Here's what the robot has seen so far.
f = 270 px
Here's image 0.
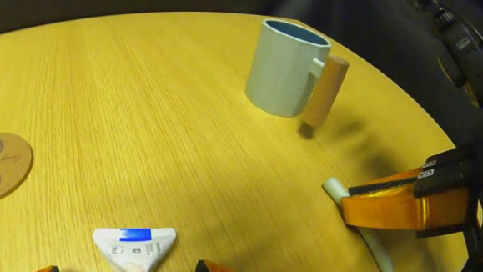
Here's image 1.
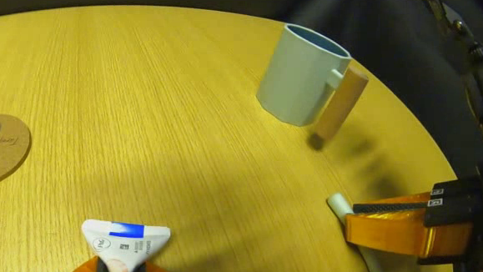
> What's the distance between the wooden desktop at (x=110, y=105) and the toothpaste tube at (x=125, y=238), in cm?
14.2 cm
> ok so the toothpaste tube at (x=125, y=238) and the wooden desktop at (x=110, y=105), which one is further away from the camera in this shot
the wooden desktop
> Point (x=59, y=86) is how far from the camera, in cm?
20.8 cm
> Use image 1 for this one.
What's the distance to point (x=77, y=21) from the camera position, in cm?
34.0 cm
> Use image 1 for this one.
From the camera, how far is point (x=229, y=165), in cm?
20.7 cm
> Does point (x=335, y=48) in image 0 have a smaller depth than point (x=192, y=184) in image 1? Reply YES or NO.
NO
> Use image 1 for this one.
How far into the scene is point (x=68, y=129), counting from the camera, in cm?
17.4 cm
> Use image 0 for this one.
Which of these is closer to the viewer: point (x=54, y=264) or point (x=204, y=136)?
point (x=54, y=264)
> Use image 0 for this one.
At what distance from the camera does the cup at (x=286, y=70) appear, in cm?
24.6 cm
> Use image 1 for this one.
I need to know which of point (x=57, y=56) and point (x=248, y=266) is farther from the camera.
point (x=57, y=56)
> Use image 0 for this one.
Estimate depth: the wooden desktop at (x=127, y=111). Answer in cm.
22.9 cm
